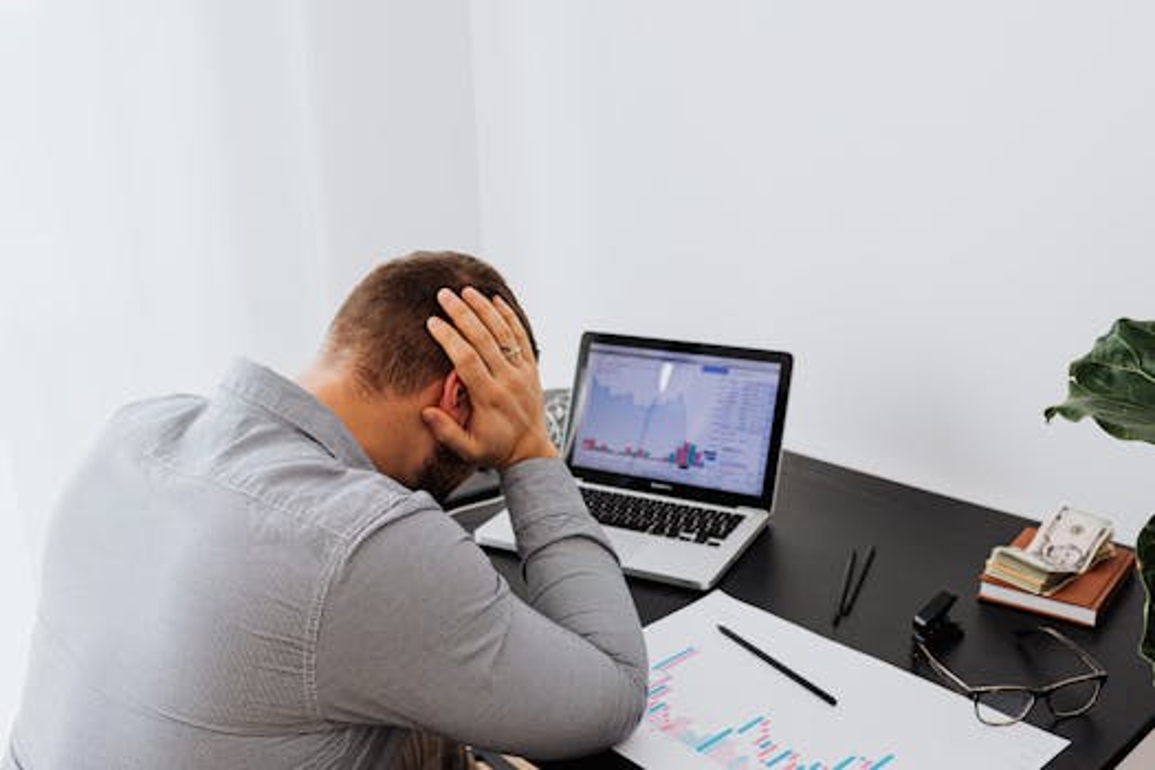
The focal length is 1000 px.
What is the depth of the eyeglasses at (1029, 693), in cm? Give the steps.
Edge pixels: (913, 636), (1107, 677)
Real size ~ 20.6 cm
Size in pixels = sqrt((1107 - 913)**2 + (677 - 636)**2) = 198 px
Depth = focal length * real size / size in pixels = 1000 * 20.6 / 198 = 104.0 cm
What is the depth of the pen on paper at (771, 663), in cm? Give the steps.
Edge pixels: (717, 625), (837, 704)
Real size ~ 15.8 cm
Size in pixels = sqrt((837 - 717)**2 + (704 - 625)**2) = 144 px
Depth = focal length * real size / size in pixels = 1000 * 15.8 / 144 = 109.7 cm
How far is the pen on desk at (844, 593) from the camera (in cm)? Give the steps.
Edge pixels: (856, 550), (836, 627)
Real size ~ 10.1 cm
Size in pixels = sqrt((856 - 836)**2 + (627 - 550)**2) = 80 px
Depth = focal length * real size / size in pixels = 1000 * 10.1 / 80 = 126.2 cm
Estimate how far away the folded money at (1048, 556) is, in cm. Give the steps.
Edge pixels: (1002, 582), (1105, 520)
Real size ~ 14.7 cm
Size in pixels = sqrt((1105 - 1002)**2 + (582 - 520)**2) = 120 px
Depth = focal length * real size / size in pixels = 1000 * 14.7 / 120 = 122.5 cm
